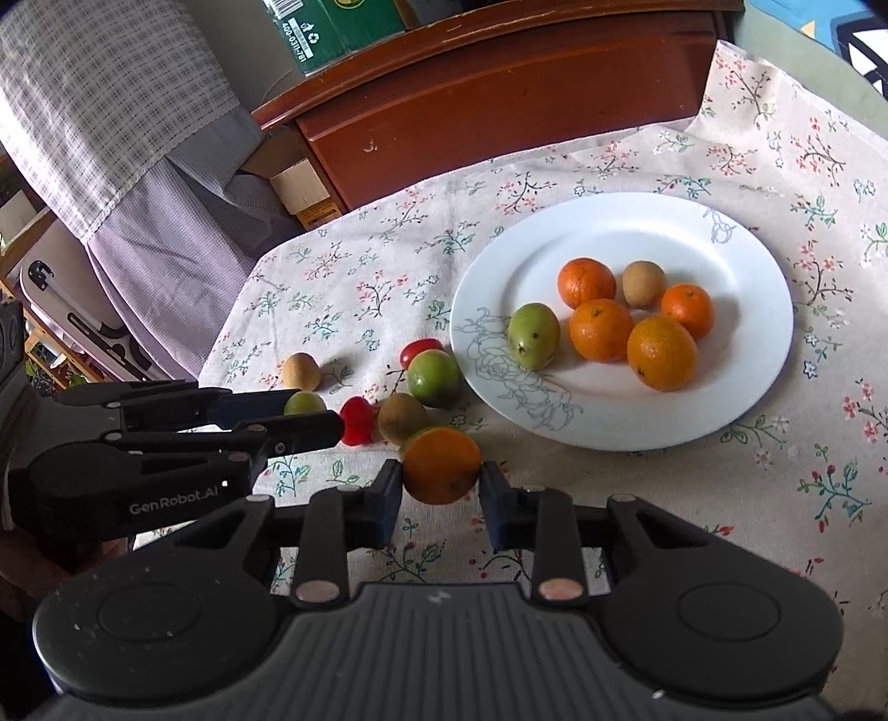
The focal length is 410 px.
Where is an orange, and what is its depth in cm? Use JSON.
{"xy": [442, 465], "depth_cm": 14.0}
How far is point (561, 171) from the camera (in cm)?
32.4
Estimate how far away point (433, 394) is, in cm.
22.0
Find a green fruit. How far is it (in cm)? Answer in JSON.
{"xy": [532, 335], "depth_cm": 20.3}
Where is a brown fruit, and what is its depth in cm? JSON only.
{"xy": [642, 283], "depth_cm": 19.9}
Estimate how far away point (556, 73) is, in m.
0.293
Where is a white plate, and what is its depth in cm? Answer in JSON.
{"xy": [621, 221], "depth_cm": 25.9}
